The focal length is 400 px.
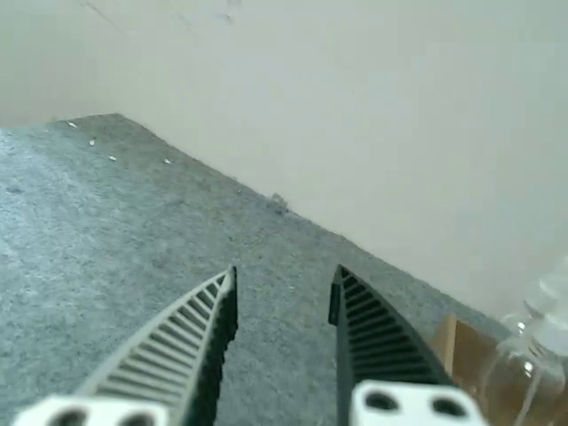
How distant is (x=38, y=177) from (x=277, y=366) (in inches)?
12.72

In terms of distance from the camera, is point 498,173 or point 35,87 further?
point 35,87

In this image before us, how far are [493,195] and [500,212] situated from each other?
0.023m

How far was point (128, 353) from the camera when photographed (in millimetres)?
88

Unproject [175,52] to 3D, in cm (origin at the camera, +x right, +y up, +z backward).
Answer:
(-15.9, 24.2, -59.9)

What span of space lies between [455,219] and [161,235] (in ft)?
1.192

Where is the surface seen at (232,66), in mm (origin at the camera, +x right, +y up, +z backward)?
(-70, 211, -568)

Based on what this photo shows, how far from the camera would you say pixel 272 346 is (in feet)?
1.113

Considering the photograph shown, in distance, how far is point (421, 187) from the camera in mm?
520

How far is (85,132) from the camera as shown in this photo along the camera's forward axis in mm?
548

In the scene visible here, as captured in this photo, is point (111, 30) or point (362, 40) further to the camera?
point (111, 30)

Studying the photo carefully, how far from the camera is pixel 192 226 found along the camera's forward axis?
0.451m

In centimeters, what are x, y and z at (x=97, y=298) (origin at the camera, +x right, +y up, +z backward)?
(-14.7, -6.7, -32.1)

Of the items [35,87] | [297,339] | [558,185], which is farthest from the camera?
[35,87]

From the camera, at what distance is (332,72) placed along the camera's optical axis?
20.13 inches

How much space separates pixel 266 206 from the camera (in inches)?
21.75

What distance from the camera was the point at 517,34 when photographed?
0.412 metres

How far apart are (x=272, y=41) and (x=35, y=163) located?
0.323m

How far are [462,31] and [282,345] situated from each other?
0.376 meters

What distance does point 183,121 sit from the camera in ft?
2.091

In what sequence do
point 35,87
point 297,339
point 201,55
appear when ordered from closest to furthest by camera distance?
point 297,339
point 201,55
point 35,87

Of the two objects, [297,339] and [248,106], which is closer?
[297,339]

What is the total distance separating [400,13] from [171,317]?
46.1cm
